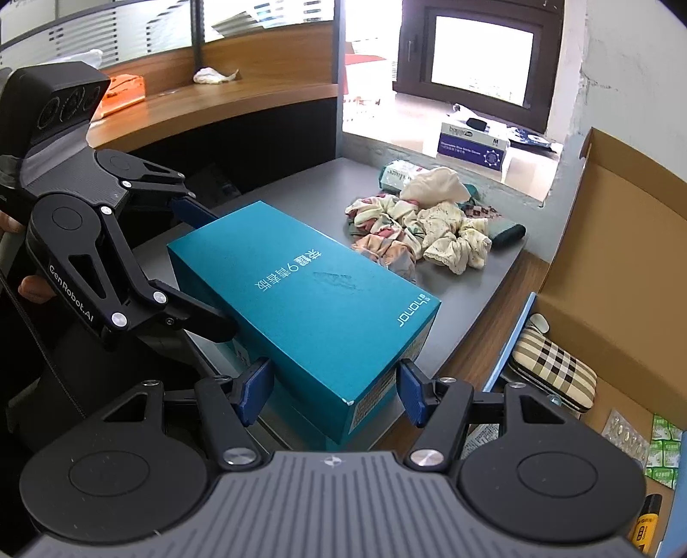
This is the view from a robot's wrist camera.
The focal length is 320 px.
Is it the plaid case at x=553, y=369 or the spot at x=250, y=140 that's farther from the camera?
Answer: The spot at x=250, y=140.
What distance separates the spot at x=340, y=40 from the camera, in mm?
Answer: Approximately 467 millimeters.
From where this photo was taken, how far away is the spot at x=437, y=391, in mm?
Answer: Approximately 98 millimeters.
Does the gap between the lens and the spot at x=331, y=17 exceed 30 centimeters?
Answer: Yes.
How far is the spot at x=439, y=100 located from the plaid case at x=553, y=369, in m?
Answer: Approximately 1.410 meters.
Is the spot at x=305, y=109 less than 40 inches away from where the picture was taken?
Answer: Yes.
